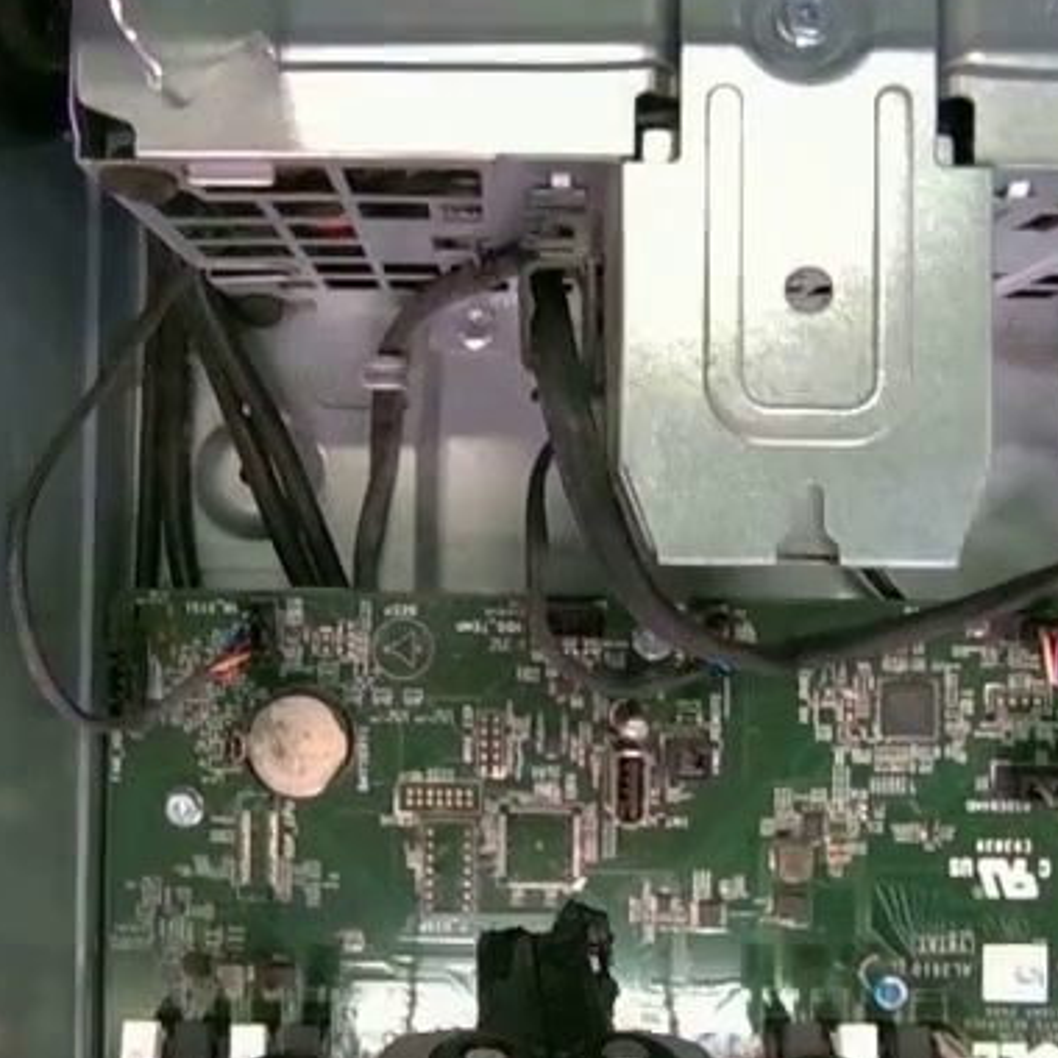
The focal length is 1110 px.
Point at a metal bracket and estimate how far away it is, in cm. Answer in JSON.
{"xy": [803, 290], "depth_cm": 14.8}
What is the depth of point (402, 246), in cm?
19.8
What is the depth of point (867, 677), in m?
0.225
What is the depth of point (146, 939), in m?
0.227
